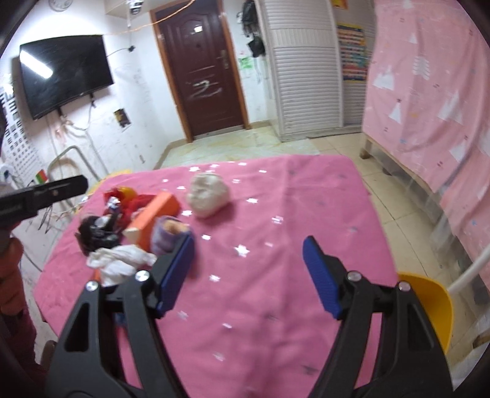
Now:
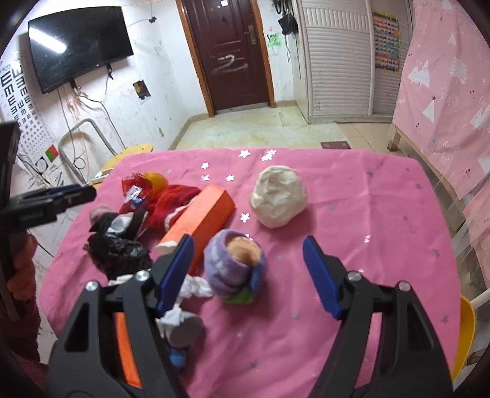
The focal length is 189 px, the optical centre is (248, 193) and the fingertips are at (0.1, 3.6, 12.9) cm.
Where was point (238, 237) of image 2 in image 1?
[171, 219]
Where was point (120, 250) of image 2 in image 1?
[100, 236]
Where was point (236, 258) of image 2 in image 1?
[166, 229]
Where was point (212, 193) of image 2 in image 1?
[162, 196]
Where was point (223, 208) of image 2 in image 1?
[171, 207]
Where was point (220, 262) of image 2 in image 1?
[157, 234]
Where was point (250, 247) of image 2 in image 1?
[179, 224]
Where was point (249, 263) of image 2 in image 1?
[175, 233]
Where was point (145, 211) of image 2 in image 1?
[119, 213]
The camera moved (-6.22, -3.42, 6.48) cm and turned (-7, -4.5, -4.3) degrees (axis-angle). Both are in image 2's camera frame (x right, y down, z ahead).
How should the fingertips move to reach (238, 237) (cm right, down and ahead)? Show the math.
Match in image 1: (171, 219)
Lens distortion: too large to triangulate
Depth by eye ≈ 14.2 cm
Right of the camera = (x - centre x) * depth / focal length = (238 - 248) * 14.2 / 189 = -0.8 cm
Down from the camera = (y - centre y) * depth / focal length = (237 - 193) * 14.2 / 189 = 3.3 cm
From the fingertips = (right, down, depth) - fingertips = (-0.8, 3.3, 14.2) - (0.1, 3.6, 12.9) = (-0.9, -0.3, 1.3) cm
Is that point where the fingertips would close? maybe
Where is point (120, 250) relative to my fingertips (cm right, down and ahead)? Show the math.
Match in image 1: (100, 236)
Lens distortion: noticeable, but triangulation still works here
Without the rotation = (100, 236) rotated by (7, 4.5, 4.3) degrees = (123, 201)
Shift in y = 201 - 250 = -49 px
Pixels from centre = 201 - 193 = 8 px
Depth = (focal length * move down - pixels from centre * move ahead) / shift = (189 * (-3.42) - 8 * 6.48) / (-49) = (-646.38 - 51.84) / (-49) = -698.22 / (-49) = 14.2 cm
Right of the camera ≈ -12.0 cm
Down from the camera ≈ 5.4 cm
From the fingertips = (right, down, depth) - fingertips = (-12.0, 5.4, 14.2) - (0.1, 3.6, 12.9) = (-12.1, 1.8, 1.3) cm
Is that point where the fingertips would close? no
